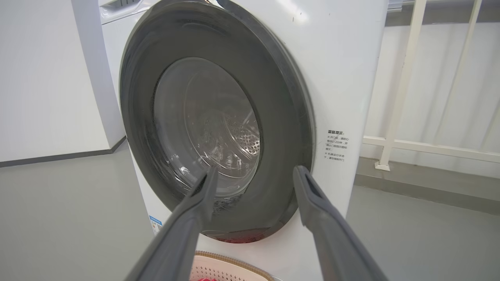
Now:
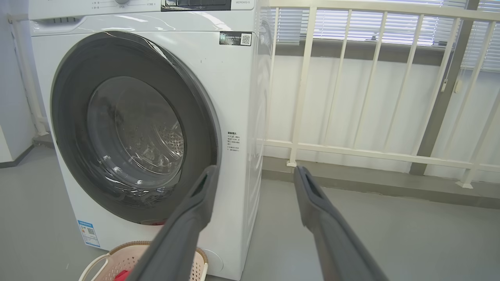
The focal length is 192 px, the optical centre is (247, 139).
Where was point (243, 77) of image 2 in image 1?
[366, 39]
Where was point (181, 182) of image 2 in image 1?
[256, 195]
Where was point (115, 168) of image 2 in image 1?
[182, 169]
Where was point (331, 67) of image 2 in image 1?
[448, 37]
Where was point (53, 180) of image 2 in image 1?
hidden
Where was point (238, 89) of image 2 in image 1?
[353, 62]
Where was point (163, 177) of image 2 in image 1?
[236, 182]
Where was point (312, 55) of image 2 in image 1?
[424, 23]
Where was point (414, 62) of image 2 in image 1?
out of view
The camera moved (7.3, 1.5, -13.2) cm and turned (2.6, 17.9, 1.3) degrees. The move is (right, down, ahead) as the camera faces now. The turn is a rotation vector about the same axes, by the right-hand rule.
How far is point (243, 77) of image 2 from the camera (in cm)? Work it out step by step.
Match in image 1: (366, 39)
Lens distortion: small
With the camera's turn undone = (366, 39) rotated by (-2.6, -17.9, -1.3) degrees = (291, 59)
Disparity in x = 291 - 243 = 48 px
Pixels from centre = 291 - 247 = 44 px
Depth = (focal length * move right - pixels from centre * move ahead) / disparity = (192 * 7.3 - 44 * (-13.2)) / 48 = (1401.6 - (-580.8)) / 48 = 1982.4 / 48 = 41.3 cm
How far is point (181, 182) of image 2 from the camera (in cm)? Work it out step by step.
Match in image 1: (256, 195)
Lens distortion: small
With the camera's turn undone = (256, 195) rotated by (-2.6, -17.9, -1.3) degrees = (196, 207)
Disparity in y = 207 - 182 = 25 px
Pixels from centre = 207 - 139 = 68 px
Depth = (focal length * move down - pixels from centre * move ahead) / disparity = (192 * 1.5 - 68 * (-13.2)) / 25 = (288 - (-897.6)) / 25 = 1185.6 / 25 = 47.4 cm
